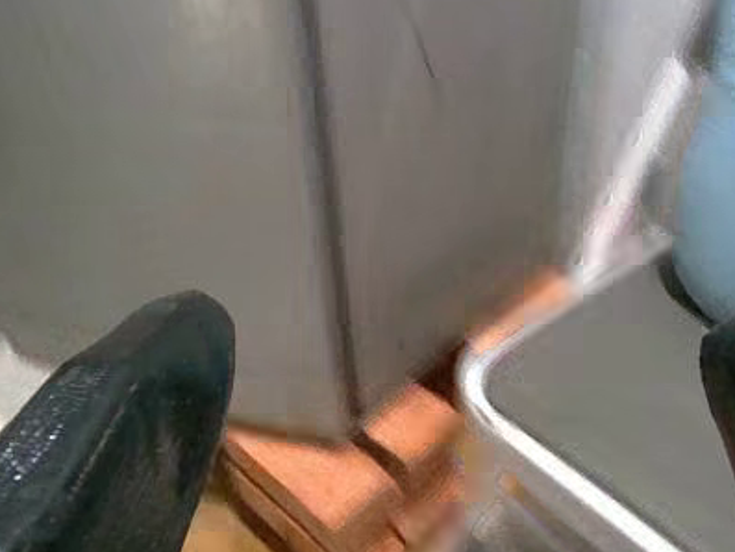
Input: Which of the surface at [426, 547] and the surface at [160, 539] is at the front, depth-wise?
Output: the surface at [160, 539]
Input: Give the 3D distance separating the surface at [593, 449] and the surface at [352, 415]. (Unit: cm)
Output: about 31.1 centimeters
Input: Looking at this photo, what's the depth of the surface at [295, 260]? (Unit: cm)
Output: about 63.6 centimeters
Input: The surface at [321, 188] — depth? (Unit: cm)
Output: about 60.6 centimeters
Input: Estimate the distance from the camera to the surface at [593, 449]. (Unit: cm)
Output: about 53.1 centimeters
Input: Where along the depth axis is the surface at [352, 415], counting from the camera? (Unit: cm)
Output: about 78.5 centimeters
